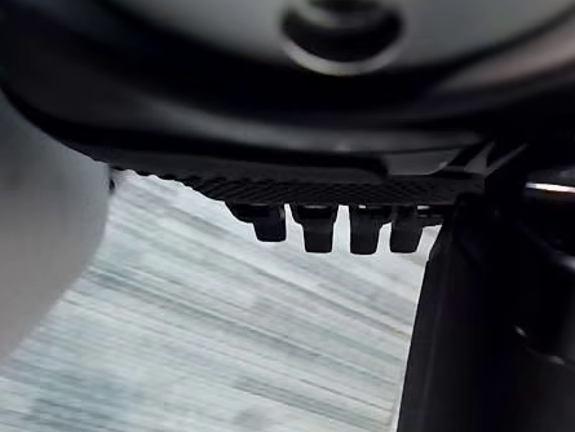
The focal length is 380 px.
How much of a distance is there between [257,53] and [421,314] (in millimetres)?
47

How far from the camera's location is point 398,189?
0.068m

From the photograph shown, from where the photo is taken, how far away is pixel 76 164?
18.9cm

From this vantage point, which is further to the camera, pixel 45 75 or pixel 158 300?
pixel 158 300

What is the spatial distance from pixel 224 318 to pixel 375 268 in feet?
0.964

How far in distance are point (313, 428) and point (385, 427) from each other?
0.477 ft

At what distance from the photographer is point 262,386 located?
24.22 inches

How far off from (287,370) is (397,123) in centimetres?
64.3

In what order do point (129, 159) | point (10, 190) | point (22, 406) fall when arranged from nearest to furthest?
point (129, 159)
point (10, 190)
point (22, 406)

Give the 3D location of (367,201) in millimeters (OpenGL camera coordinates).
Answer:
(16, 3, -79)

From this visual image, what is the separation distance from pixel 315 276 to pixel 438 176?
2.084 feet

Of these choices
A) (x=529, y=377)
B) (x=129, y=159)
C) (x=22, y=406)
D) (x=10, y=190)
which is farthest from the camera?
(x=22, y=406)

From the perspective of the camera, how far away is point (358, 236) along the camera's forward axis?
133 millimetres

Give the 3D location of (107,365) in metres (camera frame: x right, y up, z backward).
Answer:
(-0.254, -0.214, -0.568)

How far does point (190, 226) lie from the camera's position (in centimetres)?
64.7

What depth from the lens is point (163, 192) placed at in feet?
2.133

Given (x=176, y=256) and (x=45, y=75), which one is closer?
(x=45, y=75)

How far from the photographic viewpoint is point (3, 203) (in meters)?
0.160

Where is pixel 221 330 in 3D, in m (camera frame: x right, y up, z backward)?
(-0.106, -0.185, -0.620)

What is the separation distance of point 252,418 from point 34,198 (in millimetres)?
541

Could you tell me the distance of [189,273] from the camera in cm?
62.9

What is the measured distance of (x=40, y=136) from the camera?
0.551 ft

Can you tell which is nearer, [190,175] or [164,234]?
[190,175]
